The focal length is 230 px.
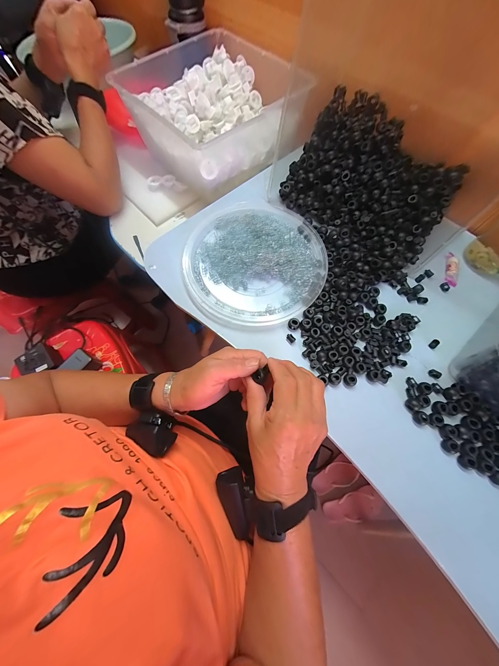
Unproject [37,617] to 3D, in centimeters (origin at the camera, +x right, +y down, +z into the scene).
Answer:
(-11.5, 15.5, 12.6)

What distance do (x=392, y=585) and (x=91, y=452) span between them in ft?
3.686

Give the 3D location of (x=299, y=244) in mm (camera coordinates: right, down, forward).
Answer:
(85, -151, 398)

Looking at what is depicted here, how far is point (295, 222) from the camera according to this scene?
16.62 inches

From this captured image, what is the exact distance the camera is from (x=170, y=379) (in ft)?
0.942

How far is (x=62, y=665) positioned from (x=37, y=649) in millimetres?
15

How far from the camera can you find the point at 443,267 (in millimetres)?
406

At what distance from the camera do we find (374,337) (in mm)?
353

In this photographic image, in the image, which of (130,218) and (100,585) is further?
(130,218)

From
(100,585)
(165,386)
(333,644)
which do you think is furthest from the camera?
(333,644)

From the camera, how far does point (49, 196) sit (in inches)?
20.94

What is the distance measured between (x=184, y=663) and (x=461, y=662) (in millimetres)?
1235

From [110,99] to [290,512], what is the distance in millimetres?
978

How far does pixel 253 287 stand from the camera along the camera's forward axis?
38.2 cm

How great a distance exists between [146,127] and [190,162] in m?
0.129

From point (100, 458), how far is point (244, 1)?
32.06 inches

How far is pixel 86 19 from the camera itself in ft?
1.448

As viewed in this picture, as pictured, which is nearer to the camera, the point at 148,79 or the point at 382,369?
the point at 382,369

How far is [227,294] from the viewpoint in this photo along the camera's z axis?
0.378 m

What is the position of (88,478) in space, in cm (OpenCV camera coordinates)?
(-12.8, 11.5, 18.4)

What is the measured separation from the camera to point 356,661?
2.574ft

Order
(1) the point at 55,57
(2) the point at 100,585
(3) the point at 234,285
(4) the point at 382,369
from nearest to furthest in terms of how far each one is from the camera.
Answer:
(2) the point at 100,585 < (4) the point at 382,369 < (3) the point at 234,285 < (1) the point at 55,57

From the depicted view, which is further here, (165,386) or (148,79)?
(148,79)
